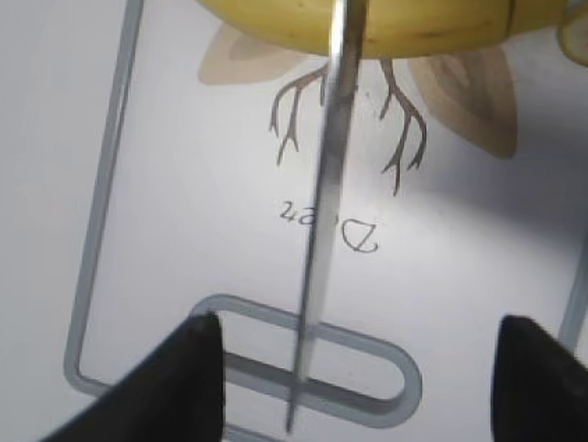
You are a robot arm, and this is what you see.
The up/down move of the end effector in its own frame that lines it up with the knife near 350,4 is 0.045 m up.
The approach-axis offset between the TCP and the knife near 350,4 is 0.152 m.
